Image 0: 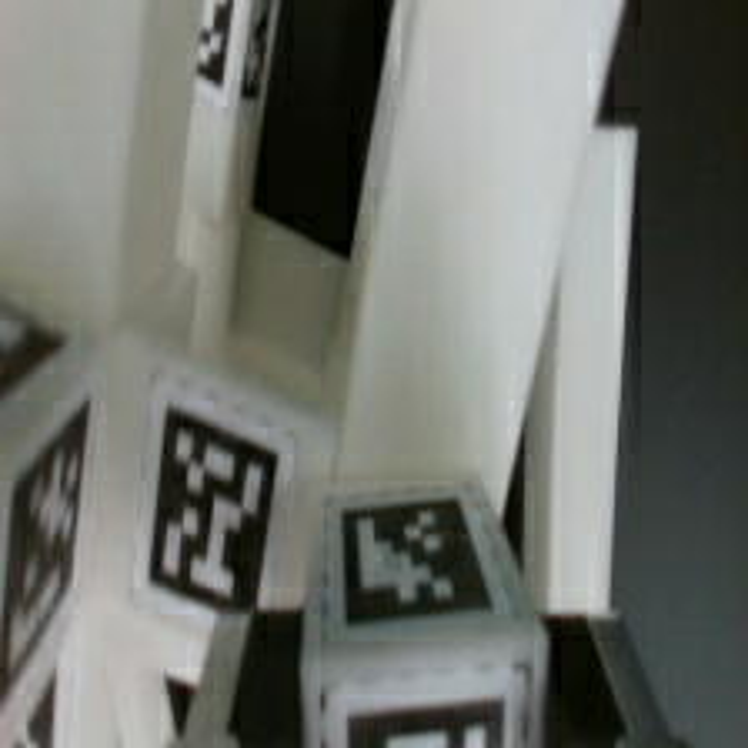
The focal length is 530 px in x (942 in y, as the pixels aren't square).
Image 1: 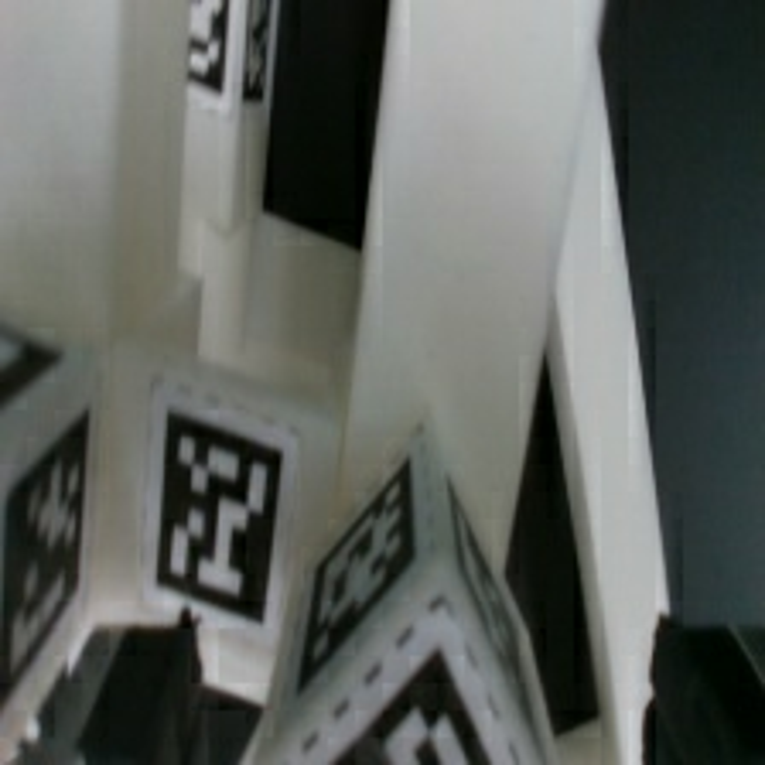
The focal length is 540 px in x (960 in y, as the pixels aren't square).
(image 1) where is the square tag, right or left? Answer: left
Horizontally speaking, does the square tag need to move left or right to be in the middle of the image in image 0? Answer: right
